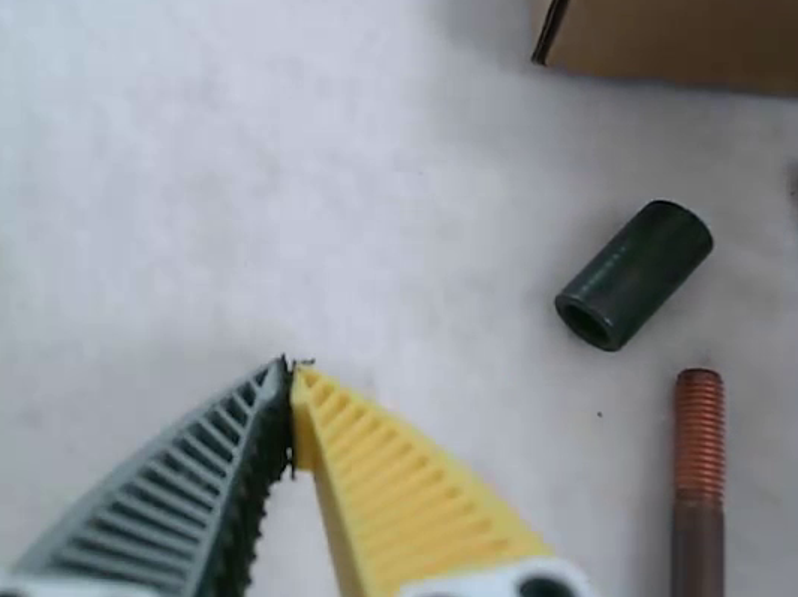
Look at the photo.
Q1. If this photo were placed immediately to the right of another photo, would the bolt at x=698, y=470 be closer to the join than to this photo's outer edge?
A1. no

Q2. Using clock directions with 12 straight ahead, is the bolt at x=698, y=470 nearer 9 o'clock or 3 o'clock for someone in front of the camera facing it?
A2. 9 o'clock

